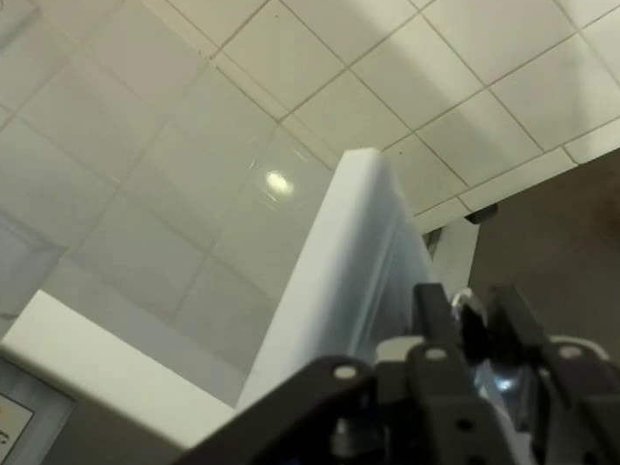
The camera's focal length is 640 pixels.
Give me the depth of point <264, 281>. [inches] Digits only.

29.1

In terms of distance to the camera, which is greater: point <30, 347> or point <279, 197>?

point <279, 197>

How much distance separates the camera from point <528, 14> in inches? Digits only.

24.4

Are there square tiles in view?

Yes, there are.

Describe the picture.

A tilted view past a dark gripper shows white-edged panels, one of them grey and glossy, near pale square tiles and a brown surface.

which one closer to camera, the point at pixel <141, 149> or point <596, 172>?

point at pixel <141, 149>

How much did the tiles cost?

Can't tell from the photo.

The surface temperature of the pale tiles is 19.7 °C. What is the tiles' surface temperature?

The tiles' surface temperature is 19.7 °C.

